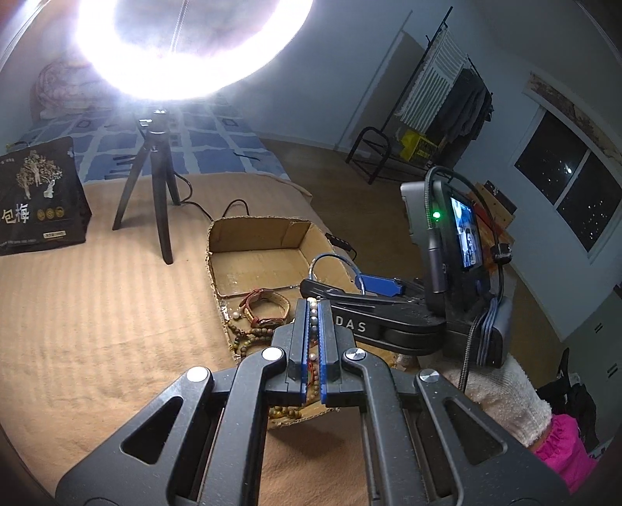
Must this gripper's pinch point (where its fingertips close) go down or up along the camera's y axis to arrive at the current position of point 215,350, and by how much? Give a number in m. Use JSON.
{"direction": "down", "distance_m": 0.086}

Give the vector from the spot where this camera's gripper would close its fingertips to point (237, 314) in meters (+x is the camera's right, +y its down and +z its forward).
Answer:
(-0.092, 0.051, 0.151)

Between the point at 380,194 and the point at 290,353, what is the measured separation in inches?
69.82

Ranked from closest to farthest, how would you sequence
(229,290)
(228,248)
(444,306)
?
1. (444,306)
2. (229,290)
3. (228,248)

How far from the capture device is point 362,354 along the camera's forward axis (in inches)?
3.05

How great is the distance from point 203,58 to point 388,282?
309mm

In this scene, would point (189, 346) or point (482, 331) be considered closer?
point (482, 331)

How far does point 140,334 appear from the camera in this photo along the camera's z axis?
211 mm

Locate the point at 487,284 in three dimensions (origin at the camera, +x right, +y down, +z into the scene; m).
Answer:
(0.133, 0.030, 0.144)

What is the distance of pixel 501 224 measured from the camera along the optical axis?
1.337m

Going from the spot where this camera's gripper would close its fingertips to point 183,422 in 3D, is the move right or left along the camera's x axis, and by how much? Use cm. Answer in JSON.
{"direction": "left", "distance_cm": 3.3}

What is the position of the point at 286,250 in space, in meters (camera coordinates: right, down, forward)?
(-0.042, 0.007, 0.400)

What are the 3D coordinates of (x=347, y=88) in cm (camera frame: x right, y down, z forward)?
(29.3, -127.8, 163.3)

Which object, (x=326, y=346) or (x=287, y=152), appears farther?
(x=287, y=152)

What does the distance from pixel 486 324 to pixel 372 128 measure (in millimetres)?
1873

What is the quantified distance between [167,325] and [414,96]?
1975 mm

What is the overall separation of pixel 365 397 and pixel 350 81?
2.070 metres

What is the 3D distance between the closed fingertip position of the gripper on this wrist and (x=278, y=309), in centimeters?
19.5

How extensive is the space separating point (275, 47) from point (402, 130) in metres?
2.156

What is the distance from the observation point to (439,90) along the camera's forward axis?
4.834ft

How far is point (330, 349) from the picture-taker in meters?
0.083

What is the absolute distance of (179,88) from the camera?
0.190m

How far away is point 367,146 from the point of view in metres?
2.191

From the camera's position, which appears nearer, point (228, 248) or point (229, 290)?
point (229, 290)

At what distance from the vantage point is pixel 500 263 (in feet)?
0.455

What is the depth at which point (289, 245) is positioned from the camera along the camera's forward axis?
15.76 inches

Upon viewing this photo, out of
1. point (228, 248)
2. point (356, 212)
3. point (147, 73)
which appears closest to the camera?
point (147, 73)
